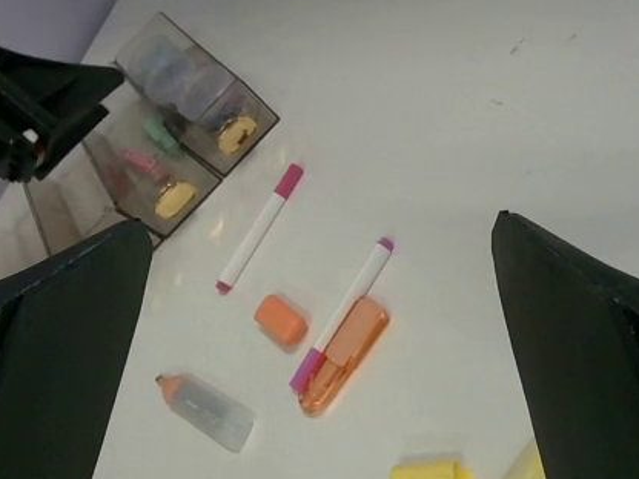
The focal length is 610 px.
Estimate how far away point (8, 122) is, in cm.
39.7
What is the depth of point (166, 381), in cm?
47.4
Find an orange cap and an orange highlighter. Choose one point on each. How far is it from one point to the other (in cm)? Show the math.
Orange cap: pixel (278, 317), depth: about 43.8 cm
Orange highlighter: pixel (366, 320), depth: about 40.4 cm
Difference in the image plane: about 6.2 cm
Depth difference = 43.8 - 40.4 = 3.4 cm
Total distance = sqrt(difference in the image plane^2 + depth difference^2) = sqrt(6.2^2 + 3.4^2) = 7.1 cm
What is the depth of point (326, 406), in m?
0.400
